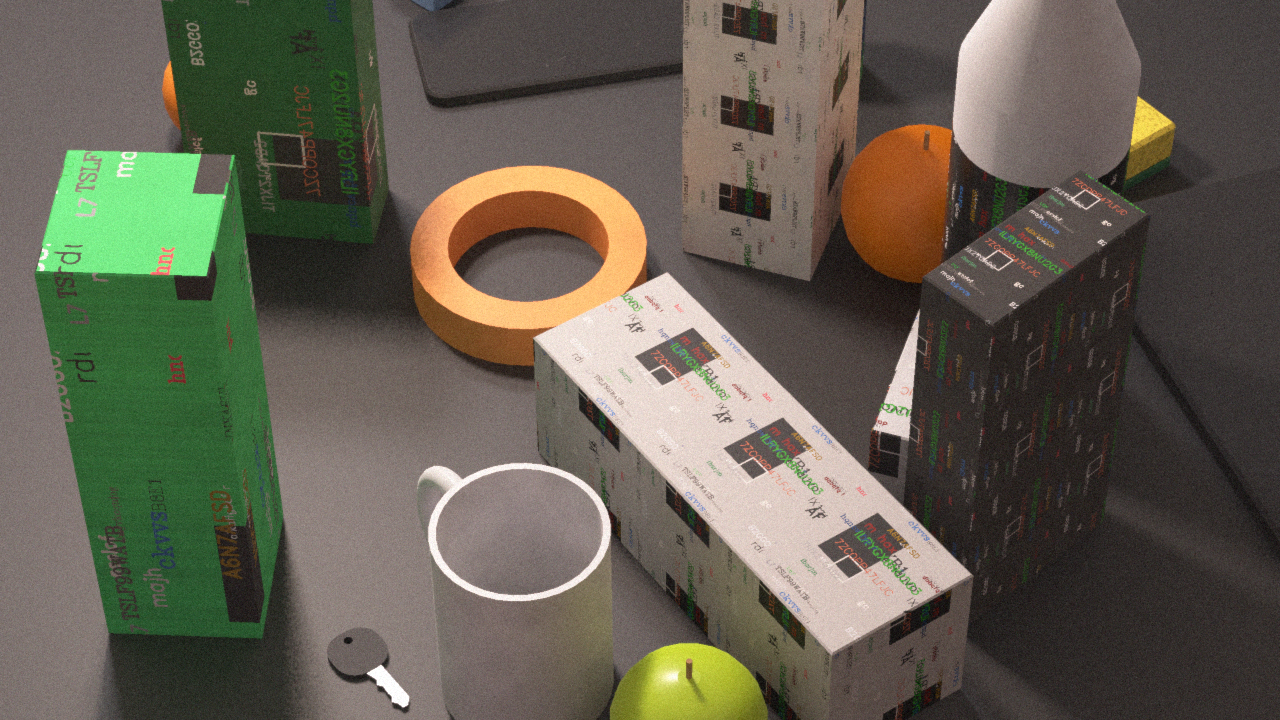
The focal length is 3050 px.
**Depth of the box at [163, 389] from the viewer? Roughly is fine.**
About 1.2 m.

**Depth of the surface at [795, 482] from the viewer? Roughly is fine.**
About 1.3 m.

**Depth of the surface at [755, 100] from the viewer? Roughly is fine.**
About 1.4 m.

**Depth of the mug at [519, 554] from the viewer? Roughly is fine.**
About 1.3 m.

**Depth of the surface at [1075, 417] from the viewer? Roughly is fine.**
About 1.3 m.

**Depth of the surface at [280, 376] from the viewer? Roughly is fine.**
About 1.4 m.

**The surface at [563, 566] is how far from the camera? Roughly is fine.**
About 1.3 m.

